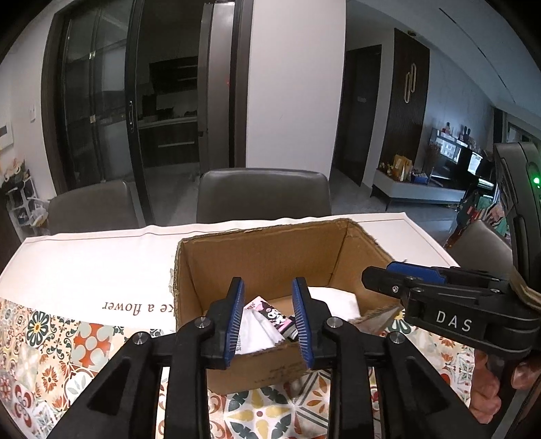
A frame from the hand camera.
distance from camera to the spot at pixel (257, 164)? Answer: around 129.6cm
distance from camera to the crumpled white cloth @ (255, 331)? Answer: around 19.6cm
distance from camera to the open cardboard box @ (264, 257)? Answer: around 27.2cm
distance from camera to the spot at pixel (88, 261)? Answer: around 35.7cm
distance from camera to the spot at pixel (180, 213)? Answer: around 186.0cm
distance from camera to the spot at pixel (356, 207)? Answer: around 221.5cm
